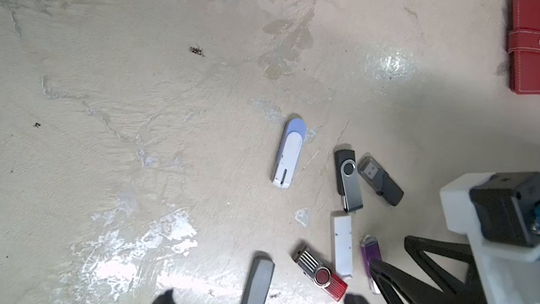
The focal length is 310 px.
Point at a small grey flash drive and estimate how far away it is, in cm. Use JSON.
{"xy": [263, 266], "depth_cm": 27.1}
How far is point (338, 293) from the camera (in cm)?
28.8
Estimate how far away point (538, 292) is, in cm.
18.1
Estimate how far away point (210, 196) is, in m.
0.267
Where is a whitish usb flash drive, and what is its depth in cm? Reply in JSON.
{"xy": [294, 135], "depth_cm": 27.8}
